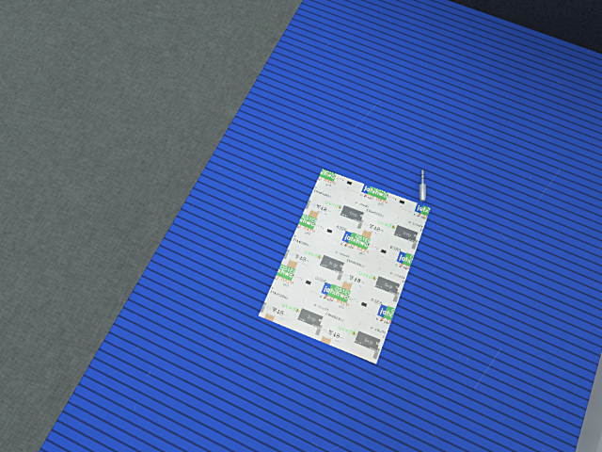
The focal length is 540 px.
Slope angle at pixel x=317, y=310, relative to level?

about 0 deg

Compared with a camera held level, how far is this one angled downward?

about 69 deg

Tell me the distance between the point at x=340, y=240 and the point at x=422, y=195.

about 17cm

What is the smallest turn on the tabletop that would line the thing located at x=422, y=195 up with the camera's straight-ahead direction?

about 5 deg

